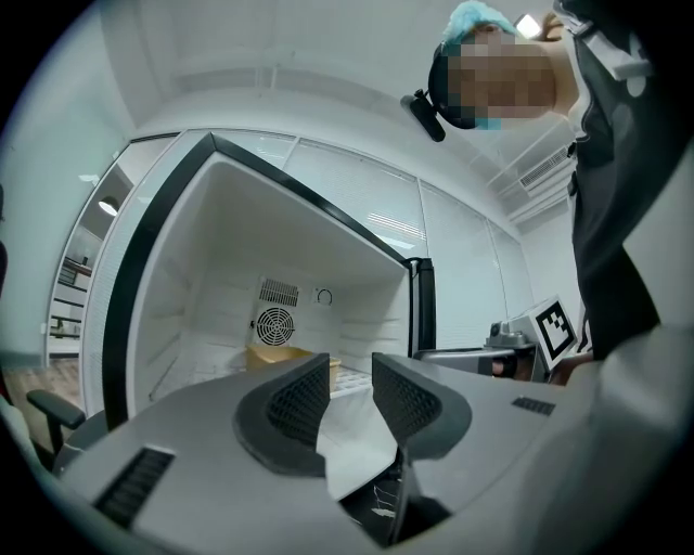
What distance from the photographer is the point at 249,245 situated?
0.272 meters

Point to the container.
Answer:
(271, 356)

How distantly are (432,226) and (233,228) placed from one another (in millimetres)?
1330

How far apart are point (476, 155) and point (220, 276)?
3132mm

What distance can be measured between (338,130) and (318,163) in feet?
1.873

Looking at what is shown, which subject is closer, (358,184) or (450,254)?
(358,184)

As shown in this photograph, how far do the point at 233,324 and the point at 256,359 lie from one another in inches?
4.56

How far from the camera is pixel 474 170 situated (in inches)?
76.94

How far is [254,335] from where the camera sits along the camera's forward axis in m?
0.291

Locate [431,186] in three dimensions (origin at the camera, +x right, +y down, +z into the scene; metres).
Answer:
(0.782, -0.870, 1.375)

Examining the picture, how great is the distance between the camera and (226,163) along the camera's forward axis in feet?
0.400

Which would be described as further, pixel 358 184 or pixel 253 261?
pixel 358 184

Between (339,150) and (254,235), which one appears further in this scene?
(339,150)

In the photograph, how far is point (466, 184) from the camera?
1.677m

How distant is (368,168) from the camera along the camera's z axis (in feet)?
3.892

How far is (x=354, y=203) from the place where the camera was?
1021 mm

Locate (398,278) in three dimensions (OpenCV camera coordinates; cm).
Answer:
(10.7, 0.3, 35.2)

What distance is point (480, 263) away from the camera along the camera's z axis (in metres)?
1.298
